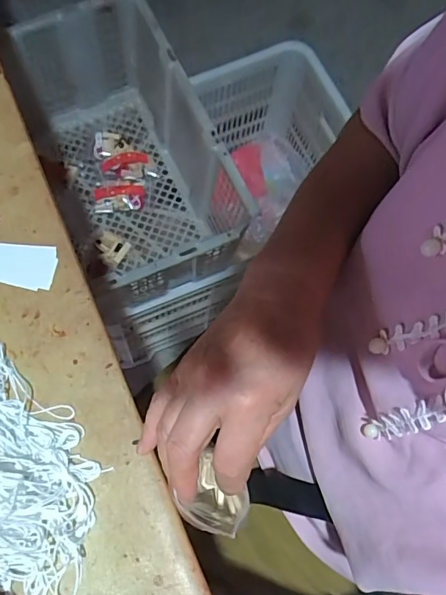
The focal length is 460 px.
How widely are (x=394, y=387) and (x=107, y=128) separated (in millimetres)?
747

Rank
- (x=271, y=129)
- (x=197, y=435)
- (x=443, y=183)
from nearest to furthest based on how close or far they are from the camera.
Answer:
1. (x=197, y=435)
2. (x=443, y=183)
3. (x=271, y=129)

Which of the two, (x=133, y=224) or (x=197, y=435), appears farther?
(x=133, y=224)

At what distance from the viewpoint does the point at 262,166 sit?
113.6 cm

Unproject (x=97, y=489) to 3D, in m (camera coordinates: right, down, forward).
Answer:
(-0.086, 0.131, 0.289)

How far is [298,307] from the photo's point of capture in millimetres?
285

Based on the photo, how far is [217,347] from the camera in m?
0.28

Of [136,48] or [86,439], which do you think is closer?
[86,439]

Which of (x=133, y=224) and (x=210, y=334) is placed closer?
(x=210, y=334)

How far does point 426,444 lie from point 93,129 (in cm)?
78.2

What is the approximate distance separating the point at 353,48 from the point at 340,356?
122.0cm

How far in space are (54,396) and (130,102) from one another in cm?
69.9

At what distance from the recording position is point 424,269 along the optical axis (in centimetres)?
28.8

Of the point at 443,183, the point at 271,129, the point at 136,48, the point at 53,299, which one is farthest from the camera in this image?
the point at 271,129

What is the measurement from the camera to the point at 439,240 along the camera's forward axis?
282mm

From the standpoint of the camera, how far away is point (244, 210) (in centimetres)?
68.8

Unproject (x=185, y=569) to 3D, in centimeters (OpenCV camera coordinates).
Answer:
(-2.3, 17.7, 27.2)

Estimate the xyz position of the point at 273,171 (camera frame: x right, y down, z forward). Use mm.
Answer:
(108, -280, 1140)

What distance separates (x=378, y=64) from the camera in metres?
1.43

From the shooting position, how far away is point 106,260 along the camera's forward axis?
76.3cm

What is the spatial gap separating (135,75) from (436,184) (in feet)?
2.30

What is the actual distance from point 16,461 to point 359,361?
23.6cm

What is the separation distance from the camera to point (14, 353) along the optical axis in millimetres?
322
